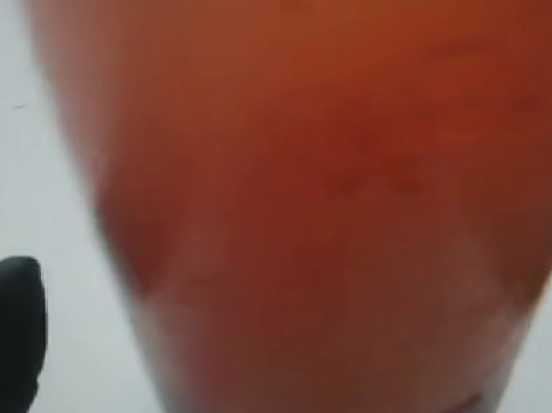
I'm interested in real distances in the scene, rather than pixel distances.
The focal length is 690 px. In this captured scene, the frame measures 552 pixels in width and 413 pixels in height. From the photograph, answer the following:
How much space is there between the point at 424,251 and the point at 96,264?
13.1 centimetres

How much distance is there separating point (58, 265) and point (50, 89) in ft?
0.229

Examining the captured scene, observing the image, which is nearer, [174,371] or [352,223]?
[352,223]

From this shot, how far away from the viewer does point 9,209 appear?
0.651 feet

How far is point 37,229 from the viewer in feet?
0.635

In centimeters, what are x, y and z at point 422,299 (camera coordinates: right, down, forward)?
(1.6, 1.0, 7.6)

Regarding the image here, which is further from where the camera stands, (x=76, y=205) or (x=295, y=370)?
(x=76, y=205)

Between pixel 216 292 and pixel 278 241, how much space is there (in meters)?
0.013

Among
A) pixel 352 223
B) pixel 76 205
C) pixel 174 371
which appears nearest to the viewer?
pixel 352 223

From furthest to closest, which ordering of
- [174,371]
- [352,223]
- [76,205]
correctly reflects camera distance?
[76,205]
[174,371]
[352,223]

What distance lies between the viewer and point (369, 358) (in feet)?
0.272

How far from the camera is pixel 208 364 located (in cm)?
9.1

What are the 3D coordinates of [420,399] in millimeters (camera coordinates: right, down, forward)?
(19, 26, 95)

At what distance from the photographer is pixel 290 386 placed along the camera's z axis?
8.8 centimetres

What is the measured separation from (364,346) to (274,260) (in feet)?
0.061

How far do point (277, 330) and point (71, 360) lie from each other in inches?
4.11

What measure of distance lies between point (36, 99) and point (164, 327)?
15.5 centimetres

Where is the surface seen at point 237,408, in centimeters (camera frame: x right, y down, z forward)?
(-0.5, 2.7, 9.7)

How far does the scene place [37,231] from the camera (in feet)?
0.633

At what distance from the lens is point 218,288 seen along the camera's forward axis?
76 millimetres

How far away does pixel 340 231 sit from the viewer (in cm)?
6.5

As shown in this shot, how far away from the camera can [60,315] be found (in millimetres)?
177
